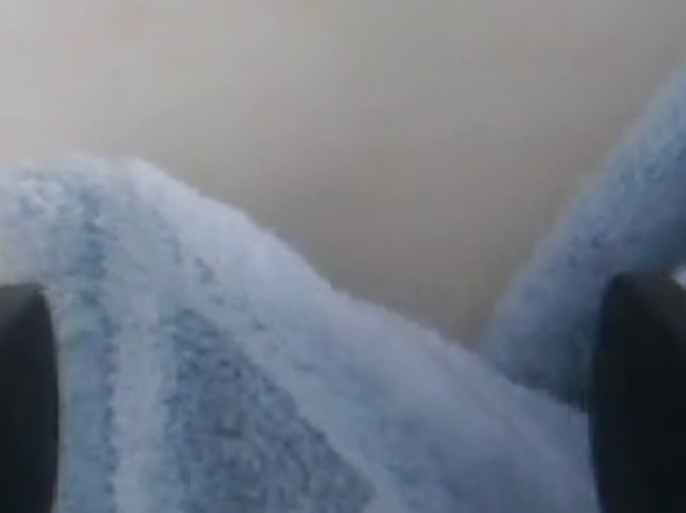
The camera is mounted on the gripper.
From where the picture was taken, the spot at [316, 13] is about seven inches away.
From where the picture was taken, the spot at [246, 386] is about six inches away.
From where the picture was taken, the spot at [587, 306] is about six inches away.
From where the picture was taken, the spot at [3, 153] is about seven inches away.
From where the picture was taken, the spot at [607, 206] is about six inches away.
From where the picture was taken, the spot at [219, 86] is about seven inches away.
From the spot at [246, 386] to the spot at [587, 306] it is two inches.
